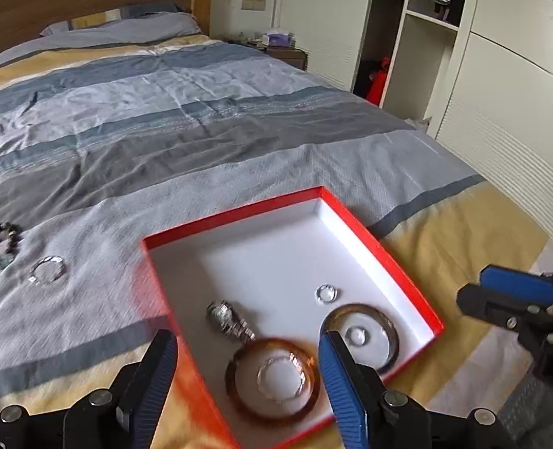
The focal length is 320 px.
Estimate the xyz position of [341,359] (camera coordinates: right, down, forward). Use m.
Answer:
(0.021, 0.043, 0.094)

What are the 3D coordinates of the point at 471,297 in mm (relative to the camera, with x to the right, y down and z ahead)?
(109, 37, 148)

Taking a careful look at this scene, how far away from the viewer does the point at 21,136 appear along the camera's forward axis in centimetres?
46.0

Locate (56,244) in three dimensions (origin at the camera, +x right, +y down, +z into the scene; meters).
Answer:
(-0.240, 0.017, 0.287)

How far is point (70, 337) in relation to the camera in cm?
21.4

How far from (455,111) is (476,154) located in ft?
0.651

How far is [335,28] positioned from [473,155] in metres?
0.984

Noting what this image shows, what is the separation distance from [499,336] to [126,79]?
95.4 centimetres

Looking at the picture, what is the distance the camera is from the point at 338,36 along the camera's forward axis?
149.0cm

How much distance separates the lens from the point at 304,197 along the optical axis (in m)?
0.351

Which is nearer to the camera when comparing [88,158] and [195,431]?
[195,431]

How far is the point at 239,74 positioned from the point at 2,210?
2.315ft

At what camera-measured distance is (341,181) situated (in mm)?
440

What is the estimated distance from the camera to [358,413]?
0.226 ft

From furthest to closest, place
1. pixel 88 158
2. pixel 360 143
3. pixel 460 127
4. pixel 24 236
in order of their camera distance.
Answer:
pixel 460 127
pixel 360 143
pixel 88 158
pixel 24 236

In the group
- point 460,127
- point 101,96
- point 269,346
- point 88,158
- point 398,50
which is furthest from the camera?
point 398,50

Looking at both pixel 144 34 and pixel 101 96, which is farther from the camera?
pixel 144 34

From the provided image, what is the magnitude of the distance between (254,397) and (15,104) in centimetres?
93.7

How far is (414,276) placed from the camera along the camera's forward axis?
0.326 m

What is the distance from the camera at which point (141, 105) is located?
594mm

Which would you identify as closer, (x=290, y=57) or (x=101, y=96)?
(x=101, y=96)

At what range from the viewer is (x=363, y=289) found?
1.012ft

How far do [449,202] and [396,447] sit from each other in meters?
0.471
